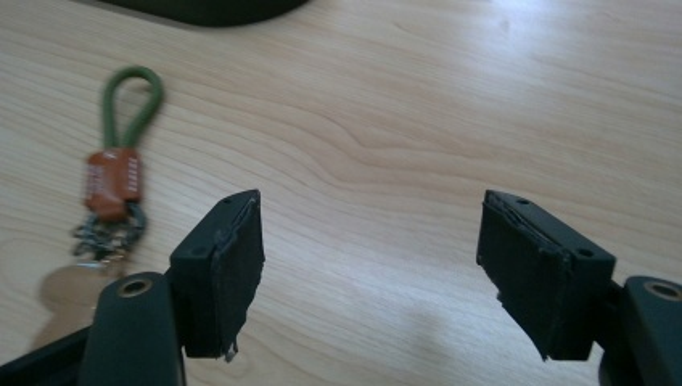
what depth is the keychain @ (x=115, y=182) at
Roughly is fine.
Looks like 17 cm.
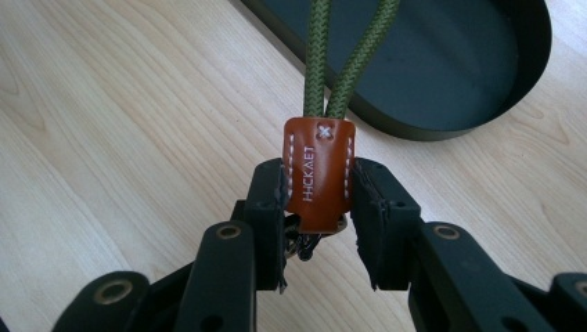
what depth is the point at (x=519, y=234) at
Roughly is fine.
Looks like 21 cm.
